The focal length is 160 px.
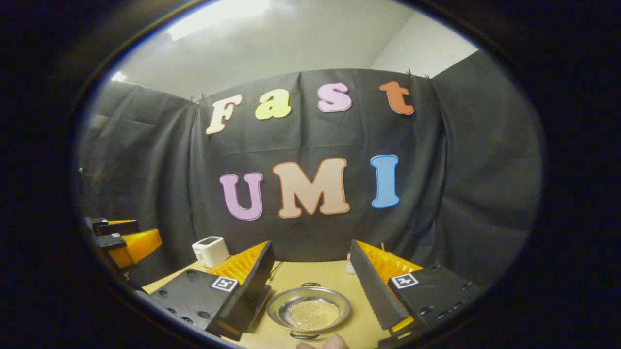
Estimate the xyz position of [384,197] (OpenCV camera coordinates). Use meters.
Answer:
(0.373, 0.111, 0.735)

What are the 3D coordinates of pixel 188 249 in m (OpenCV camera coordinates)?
(-0.793, 0.521, 0.670)

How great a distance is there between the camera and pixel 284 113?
78.3cm

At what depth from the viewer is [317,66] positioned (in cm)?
105.3

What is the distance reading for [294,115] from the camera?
0.769 m

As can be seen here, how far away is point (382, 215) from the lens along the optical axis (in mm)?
738

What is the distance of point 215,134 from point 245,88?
404 mm

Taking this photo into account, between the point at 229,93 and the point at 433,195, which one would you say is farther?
the point at 229,93

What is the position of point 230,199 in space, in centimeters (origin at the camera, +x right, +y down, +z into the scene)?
(-44.7, 13.5, 77.5)

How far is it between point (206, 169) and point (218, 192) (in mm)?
183

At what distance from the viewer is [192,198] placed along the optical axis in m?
0.798

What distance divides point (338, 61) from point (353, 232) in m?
1.578

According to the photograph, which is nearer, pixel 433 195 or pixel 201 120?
pixel 433 195

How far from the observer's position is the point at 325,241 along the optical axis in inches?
29.90

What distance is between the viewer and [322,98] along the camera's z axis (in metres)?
0.766

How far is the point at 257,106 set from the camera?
0.793 m

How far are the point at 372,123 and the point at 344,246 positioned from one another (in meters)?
0.762

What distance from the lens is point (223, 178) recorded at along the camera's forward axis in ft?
2.547

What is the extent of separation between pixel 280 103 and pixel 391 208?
2.953 feet

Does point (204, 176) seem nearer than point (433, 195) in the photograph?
No

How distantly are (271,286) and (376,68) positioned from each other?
2002 millimetres
